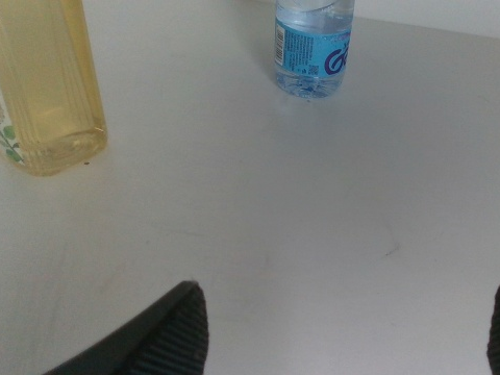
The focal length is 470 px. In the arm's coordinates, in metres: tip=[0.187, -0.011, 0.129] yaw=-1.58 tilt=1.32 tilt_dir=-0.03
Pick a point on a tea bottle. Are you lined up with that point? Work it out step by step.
Tea bottle: at (40, 94)
Spot straight below the gripper: below the picture
Gap right in the picture ≈ -0.177 m
Gap up in the picture ≈ 0.184 m
Picture right, in the arm's axes = (cos(yaw), sin(yaw)) = (cos(-1.58), sin(-1.58)) = (-0.009, -1.000)
Picture up, in the arm's axes = (-sin(yaw), cos(yaw)) = (1.000, -0.009)
Move = gap right * picture right + gap up * picture up = -0.177 * (-0.009, -1.000) + 0.184 * (1.000, -0.009) = (0.186, 0.175) m
Goal = tip + move = (0.187, -0.011) + (0.186, 0.175) = (0.373, 0.164) m
Length of the move = sqrt(0.186^2 + 0.175^2) = 0.255 m
Lined up (within 0.02 m)? 0.255 >= 0.02, so no
